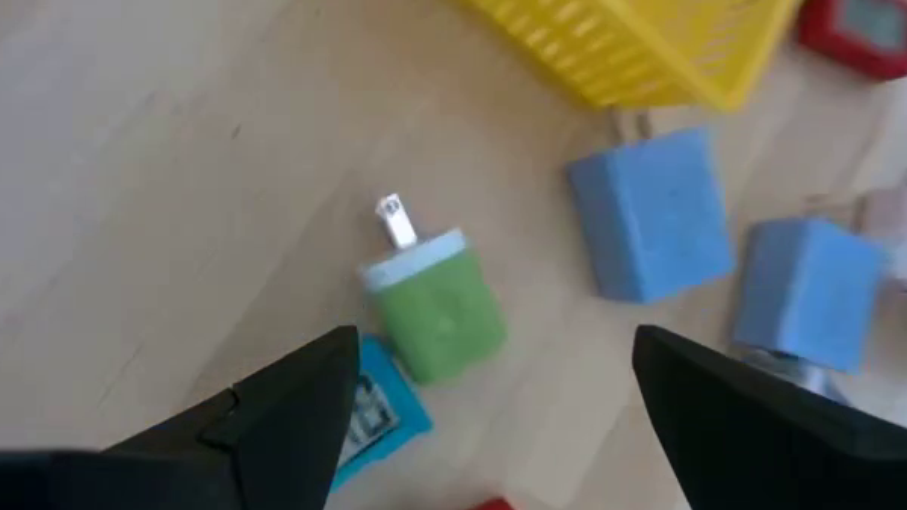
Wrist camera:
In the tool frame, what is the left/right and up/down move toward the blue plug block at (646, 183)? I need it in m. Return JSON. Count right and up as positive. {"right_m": 0.05, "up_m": 0.02}
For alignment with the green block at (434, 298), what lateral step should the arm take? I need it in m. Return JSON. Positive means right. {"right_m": -0.02}
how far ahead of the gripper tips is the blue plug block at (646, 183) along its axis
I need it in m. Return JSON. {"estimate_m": 0.07}
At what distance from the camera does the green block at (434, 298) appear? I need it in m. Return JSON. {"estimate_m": 0.15}
